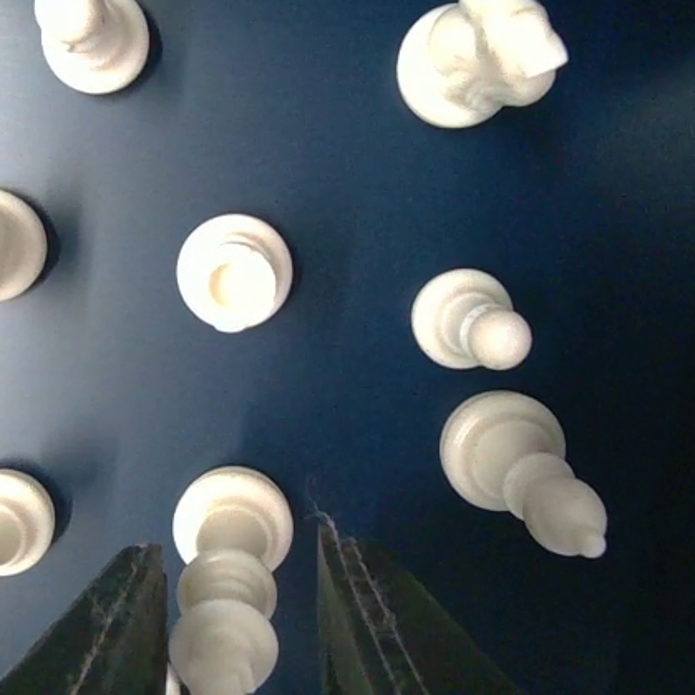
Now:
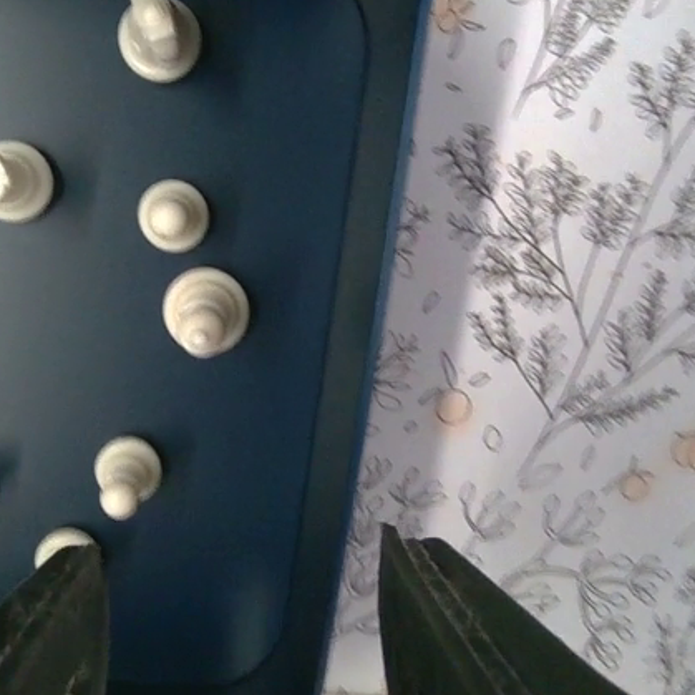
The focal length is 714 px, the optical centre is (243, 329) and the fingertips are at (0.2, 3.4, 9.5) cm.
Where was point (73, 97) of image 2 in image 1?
[319, 150]
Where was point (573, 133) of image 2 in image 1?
out of view
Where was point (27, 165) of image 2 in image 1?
[265, 251]
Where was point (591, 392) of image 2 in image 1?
out of view
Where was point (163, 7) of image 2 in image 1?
[544, 22]
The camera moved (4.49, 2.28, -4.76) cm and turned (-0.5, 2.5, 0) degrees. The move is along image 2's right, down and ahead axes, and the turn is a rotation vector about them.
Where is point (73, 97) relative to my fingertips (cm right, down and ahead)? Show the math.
Match in image 1: (319, 150)
Lens distortion: small
With the camera's turn undone = (319, 150) rotated by (0.5, -2.5, 0) degrees = (288, 144)
Parallax in x = 288 - 73 = 215 px
Pixels from centre = 288 - 243 = 45 px
Depth = (focal length * move right - pixels from centre * move ahead) / parallax = (714 * 4.49 - 45 * (-4.76)) / 215 = (3205.86 - (-214.2)) / 215 = 3420.06 / 215 = 15.9 cm
Right of the camera = (x - centre x) * depth / focal length = (73 - 243) * 15.9 / 714 = -3.8 cm
Down from the camera = (y - centre y) * depth / focal length = (97 - 329) * 15.9 / 714 = -5.2 cm
Offset = (right, down, depth) - fingertips = (-3.8, -5.2, 15.9) - (0.2, 3.4, 9.5) = (-4.0, -8.6, 6.4) cm
Would closing now pinch that exact spot? no
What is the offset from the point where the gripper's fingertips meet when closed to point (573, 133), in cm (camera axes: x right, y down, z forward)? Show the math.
Match in image 1: out of view, so can't triangulate
Depth ≈ 16.5 cm
Right of the camera = (x - centre x) * depth / focal length = (573 - 243) * 16.5 / 714 = 7.6 cm
Down from the camera = (y - centre y) * depth / focal length = (133 - 329) * 16.5 / 714 = -4.5 cm
Offset = (right, down, depth) - fingertips = (7.6, -4.5, 16.5) - (0.2, 3.4, 9.5) = (7.4, -7.9, 7.0) cm
Would closing now pinch that exact spot? no
